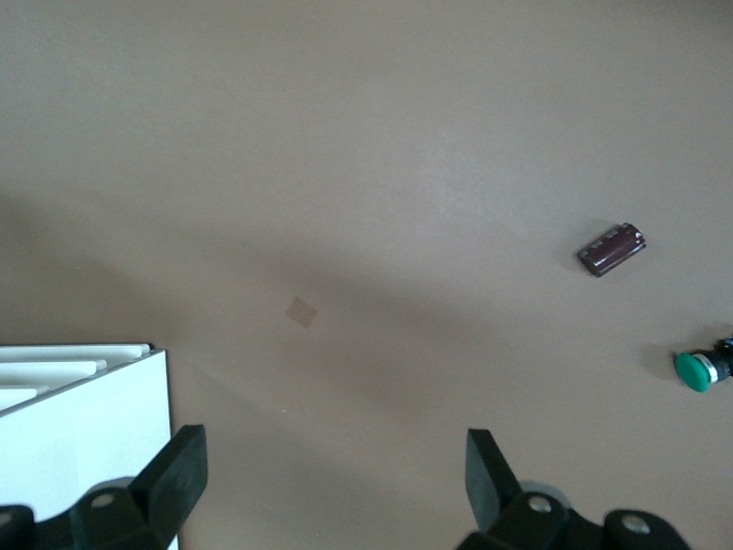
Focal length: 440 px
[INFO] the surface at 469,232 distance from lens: 17.9 in
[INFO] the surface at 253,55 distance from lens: 18.3 in
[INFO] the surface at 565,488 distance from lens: 18.5 in
